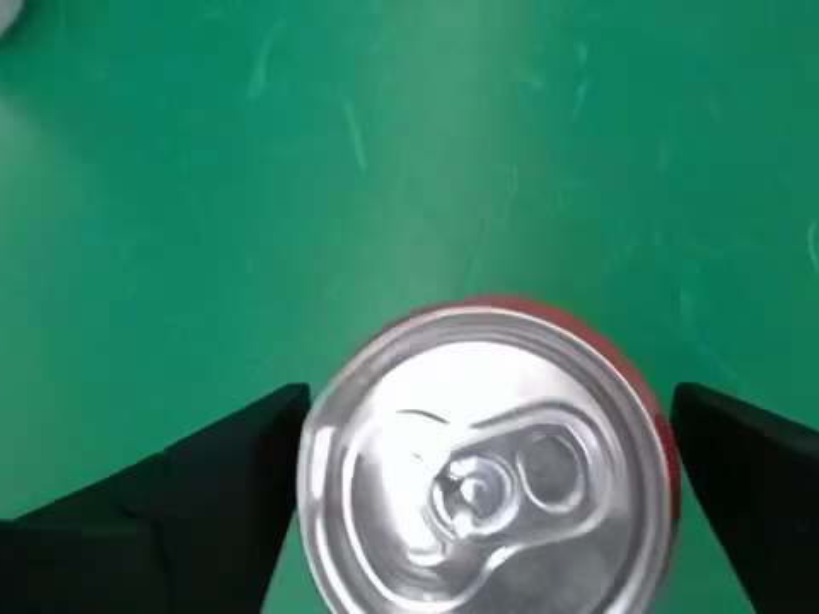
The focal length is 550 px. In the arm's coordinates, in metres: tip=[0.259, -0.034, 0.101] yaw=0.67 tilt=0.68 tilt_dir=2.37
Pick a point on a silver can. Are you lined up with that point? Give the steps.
Silver can: at (488, 478)
Spot straight below the gripper: (493, 407)
Error right in the picture ~ -0.001 m
Error up in the picture ~ -0.014 m
Picture right, in the arm's axes = (cos(yaw), sin(yaw)) = (cos(0.67), sin(0.67)) = (0.784, 0.621)
Picture up, in the arm's axes = (-sin(yaw), cos(yaw)) = (-0.621, 0.784)
Move = error right * picture right + error up * picture up = -0.001 * (0.784, 0.621) + (-0.014) * (-0.621, 0.784) = (0.008, -0.012) m
Target = tip + move = (0.259, -0.034) + (0.008, -0.012) = (0.267, -0.046) m
Distance to move = sqrt(0.008**2 + (-0.012)**2) = 0.014 m
Lined up (within 0.02 m)? 0.014 < 0.02, so yes
